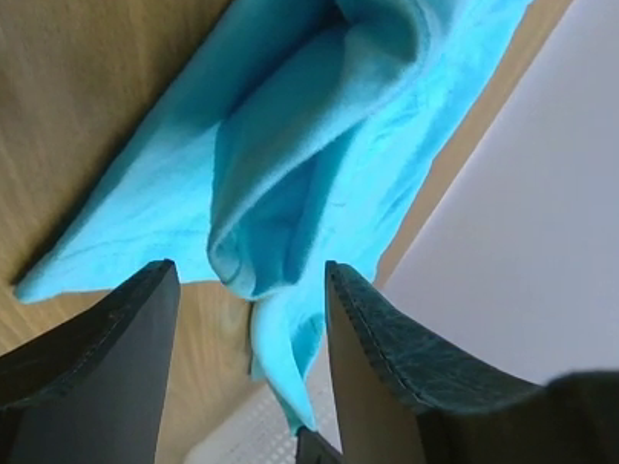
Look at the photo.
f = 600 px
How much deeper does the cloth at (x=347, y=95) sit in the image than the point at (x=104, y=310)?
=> The cloth at (x=347, y=95) is farther by 3.8 centimeters.
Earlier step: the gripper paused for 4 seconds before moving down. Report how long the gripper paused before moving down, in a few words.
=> 4 seconds
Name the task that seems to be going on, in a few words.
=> folding or moving fabric
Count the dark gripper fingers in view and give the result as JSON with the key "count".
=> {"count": 2}
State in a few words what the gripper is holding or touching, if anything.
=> a light blue cloth
